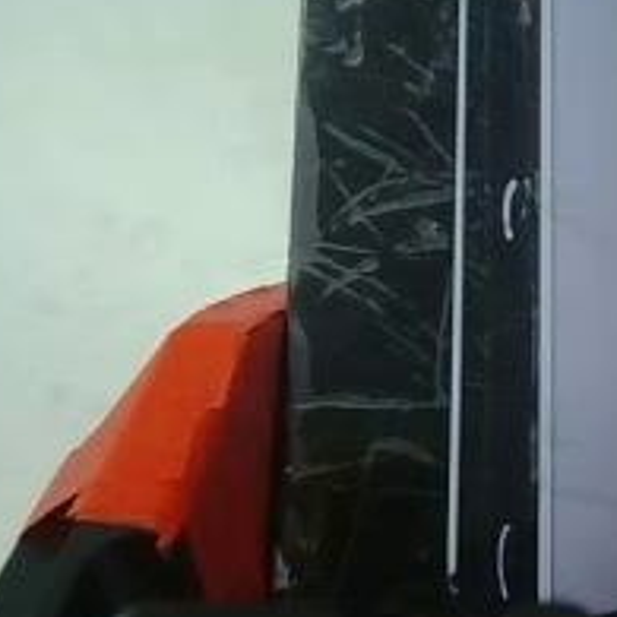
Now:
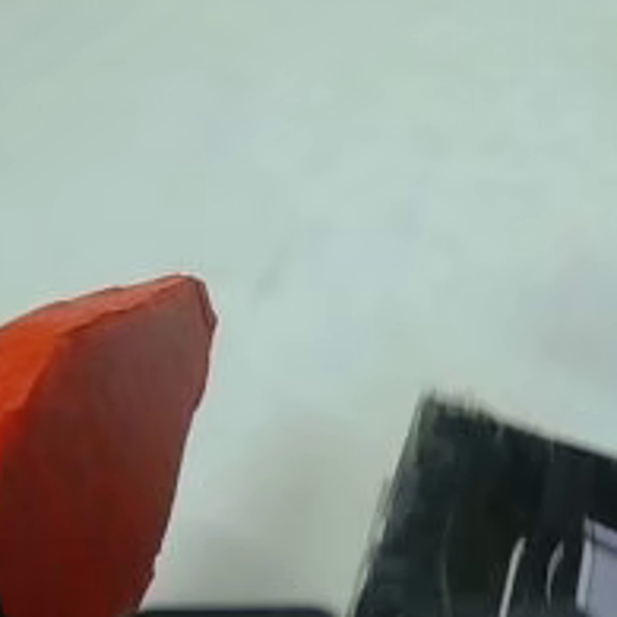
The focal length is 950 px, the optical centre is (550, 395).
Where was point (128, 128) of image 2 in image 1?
out of view
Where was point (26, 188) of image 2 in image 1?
out of view
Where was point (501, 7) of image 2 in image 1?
out of view
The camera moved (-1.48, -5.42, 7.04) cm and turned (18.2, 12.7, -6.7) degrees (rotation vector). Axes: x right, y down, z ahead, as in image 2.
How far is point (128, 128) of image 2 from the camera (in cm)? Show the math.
Match in image 1: out of view, so can't triangulate
Depth ≈ 17.0 cm
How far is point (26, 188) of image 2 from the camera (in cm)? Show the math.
Match in image 1: out of view, so can't triangulate
Depth ≈ 15.4 cm
